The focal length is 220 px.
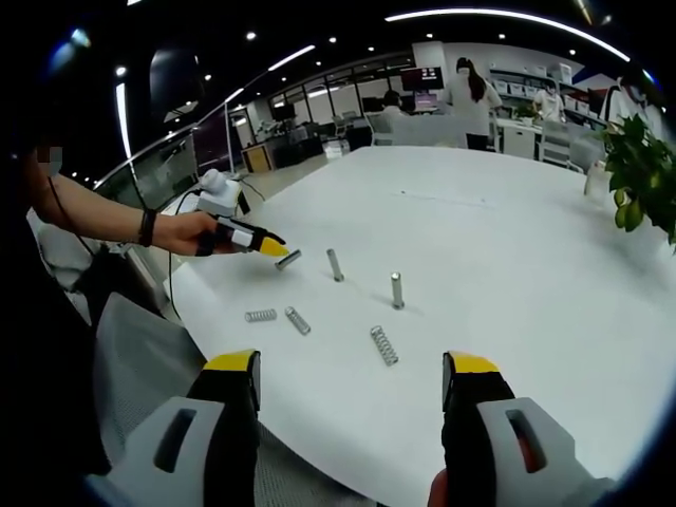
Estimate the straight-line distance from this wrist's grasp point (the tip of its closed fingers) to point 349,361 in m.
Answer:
0.13

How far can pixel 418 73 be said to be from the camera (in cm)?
232.4

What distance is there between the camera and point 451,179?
599 millimetres

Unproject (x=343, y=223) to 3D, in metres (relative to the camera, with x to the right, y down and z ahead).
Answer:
(-0.007, -0.080, 0.505)

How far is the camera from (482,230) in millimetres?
380

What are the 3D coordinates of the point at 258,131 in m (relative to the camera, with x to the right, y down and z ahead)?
(-2.223, -3.189, 4.656)

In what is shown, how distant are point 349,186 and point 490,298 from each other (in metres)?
0.55

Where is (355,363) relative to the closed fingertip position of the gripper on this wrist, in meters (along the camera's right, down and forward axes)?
(0.006, 0.061, 0.116)

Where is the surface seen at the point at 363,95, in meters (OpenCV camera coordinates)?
(0.433, -4.145, 4.595)

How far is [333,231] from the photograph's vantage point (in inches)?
19.10

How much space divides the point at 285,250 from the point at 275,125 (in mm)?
5610

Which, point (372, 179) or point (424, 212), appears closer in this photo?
point (424, 212)

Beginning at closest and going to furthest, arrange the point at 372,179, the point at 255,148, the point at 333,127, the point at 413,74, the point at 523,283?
the point at 523,283, the point at 372,179, the point at 413,74, the point at 255,148, the point at 333,127

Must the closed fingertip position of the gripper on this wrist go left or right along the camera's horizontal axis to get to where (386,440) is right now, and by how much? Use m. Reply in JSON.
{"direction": "right", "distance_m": 0.034}

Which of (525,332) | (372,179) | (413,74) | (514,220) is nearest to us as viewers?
(525,332)

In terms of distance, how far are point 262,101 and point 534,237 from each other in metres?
6.65

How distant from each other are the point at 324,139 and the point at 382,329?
18.165 feet

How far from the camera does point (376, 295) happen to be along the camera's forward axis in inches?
12.52

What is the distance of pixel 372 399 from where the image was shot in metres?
0.20

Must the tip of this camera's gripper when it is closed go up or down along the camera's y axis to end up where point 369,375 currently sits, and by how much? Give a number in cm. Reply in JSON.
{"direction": "down", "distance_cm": 6.9}

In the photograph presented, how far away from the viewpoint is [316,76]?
4395mm

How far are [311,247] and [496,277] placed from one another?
349 millimetres

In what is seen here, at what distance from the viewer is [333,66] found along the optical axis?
4171 mm

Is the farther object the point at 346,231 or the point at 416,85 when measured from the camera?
the point at 416,85

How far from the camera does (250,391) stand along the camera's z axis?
0.07 meters

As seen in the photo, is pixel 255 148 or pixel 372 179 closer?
pixel 372 179

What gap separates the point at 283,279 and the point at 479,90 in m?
2.32
